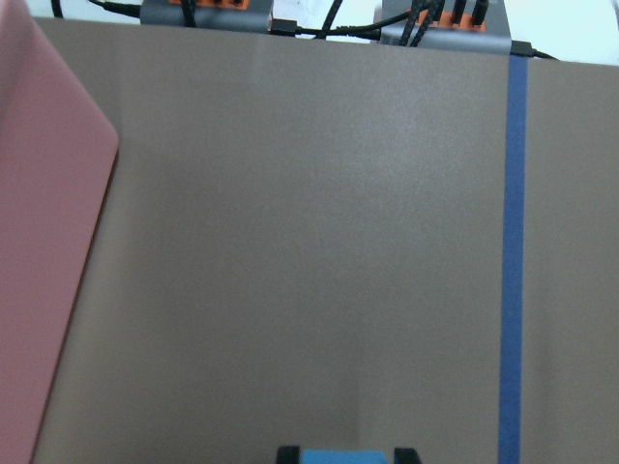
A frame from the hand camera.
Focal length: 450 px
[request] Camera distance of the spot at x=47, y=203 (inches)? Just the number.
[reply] 6.5
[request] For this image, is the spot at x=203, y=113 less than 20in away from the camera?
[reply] Yes
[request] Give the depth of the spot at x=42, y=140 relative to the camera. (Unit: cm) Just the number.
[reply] 15.1
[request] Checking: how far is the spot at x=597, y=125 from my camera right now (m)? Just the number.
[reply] 0.231
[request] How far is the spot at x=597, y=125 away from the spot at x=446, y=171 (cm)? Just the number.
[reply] 8.4
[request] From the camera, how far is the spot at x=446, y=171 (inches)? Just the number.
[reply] 8.9
